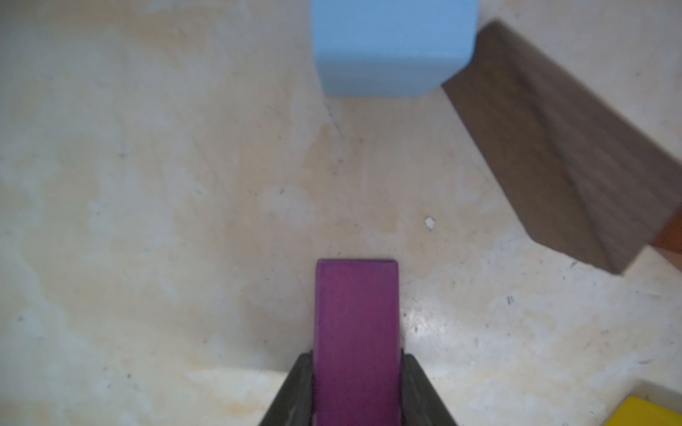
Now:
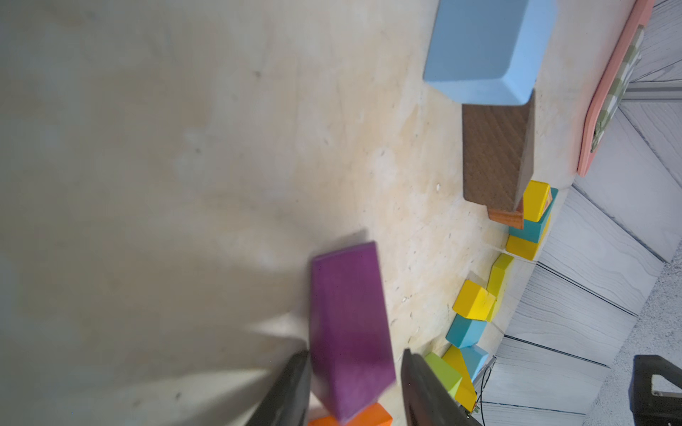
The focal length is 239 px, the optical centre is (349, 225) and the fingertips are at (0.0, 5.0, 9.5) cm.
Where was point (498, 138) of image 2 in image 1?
[505, 129]
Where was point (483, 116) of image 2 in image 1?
[469, 99]
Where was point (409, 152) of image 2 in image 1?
[331, 182]
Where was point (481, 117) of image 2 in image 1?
[469, 102]
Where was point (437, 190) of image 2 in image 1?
[428, 227]
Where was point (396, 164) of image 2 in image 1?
[312, 200]
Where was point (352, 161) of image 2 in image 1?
[237, 205]
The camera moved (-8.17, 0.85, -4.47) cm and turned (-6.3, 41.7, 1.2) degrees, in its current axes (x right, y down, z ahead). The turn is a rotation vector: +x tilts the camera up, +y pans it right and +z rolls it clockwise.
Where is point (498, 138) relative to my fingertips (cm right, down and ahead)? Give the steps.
In image 1: (505, 129)
Lens distortion: small
Without the rotation = (505, 129) rotated by (6.3, -41.7, -1.2) degrees = (313, 113)
Shift in x = 313 - 498 = -185 px
Pixels from centre = 313 - 349 = -36 px
Depth = (focal length × move right - pixels from centre × move ahead) / shift = (239 × (-8.17) - (-36) × (-4.47)) / (-185) = (-1952.63 - 160.92) / (-185) = -2113.55 / (-185) = 11.4 cm
Right of the camera ≈ 7.1 cm
Down from the camera ≈ -3.9 cm
Offset = (right, down, depth) - fingertips = (7.1, -3.9, 11.4) - (0.0, 5.0, 9.5) = (7.1, -8.9, 1.9) cm
Would closing now pinch that exact spot? no
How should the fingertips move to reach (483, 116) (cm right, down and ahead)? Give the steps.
In image 1: (469, 99)
Lens distortion: small
Without the rotation = (469, 99) rotated by (6.3, -41.7, -1.2) degrees = (283, 73)
Shift in x = 283 - 483 = -200 px
Pixels from centre = 283 - 349 = -66 px
Depth = (focal length × move right - pixels from centre × move ahead) / shift = (239 × (-8.17) - (-66) × (-4.47)) / (-200) = (-1952.63 - 295.02) / (-200) = -2247.65 / (-200) = 11.2 cm
Right of the camera ≈ 6.3 cm
Down from the camera ≈ -4.8 cm
Offset = (right, down, depth) - fingertips = (6.3, -4.8, 11.2) - (0.0, 5.0, 9.5) = (6.3, -9.8, 1.7) cm
Would closing now pinch that exact spot? no
